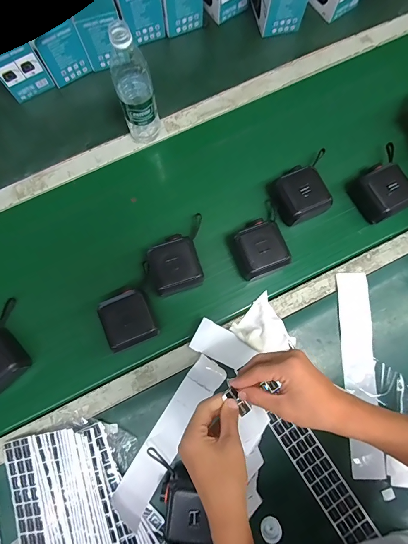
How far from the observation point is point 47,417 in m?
0.539

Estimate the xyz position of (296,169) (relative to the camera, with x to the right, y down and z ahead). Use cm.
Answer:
(17.6, -19.5, 58.5)

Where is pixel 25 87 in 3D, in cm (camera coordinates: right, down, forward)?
(-36.7, -37.9, 62.8)

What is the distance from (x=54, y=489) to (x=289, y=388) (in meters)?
0.438

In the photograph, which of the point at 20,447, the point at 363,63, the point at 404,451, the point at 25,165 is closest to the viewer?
the point at 404,451

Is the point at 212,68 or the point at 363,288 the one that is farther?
the point at 212,68

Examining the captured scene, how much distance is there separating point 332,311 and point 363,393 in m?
0.151

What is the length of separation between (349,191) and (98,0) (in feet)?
1.927

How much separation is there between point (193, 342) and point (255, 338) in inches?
4.39

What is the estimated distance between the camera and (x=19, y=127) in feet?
2.112

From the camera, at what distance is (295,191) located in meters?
0.567

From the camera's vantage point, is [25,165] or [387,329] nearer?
[387,329]

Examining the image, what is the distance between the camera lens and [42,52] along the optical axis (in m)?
0.578

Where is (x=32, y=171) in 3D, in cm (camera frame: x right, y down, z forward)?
(-34.9, -20.5, 62.0)

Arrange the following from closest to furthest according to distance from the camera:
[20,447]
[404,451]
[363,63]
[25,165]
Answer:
[404,451] < [20,447] < [25,165] < [363,63]

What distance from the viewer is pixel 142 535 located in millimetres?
490

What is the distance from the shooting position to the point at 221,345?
0.546 metres

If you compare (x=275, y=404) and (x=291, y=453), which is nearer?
(x=275, y=404)

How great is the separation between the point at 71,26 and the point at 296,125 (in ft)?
1.688

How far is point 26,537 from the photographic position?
0.493 m

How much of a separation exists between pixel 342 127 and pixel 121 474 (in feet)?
2.719

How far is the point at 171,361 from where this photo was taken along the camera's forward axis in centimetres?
55.2

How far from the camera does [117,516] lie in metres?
0.491
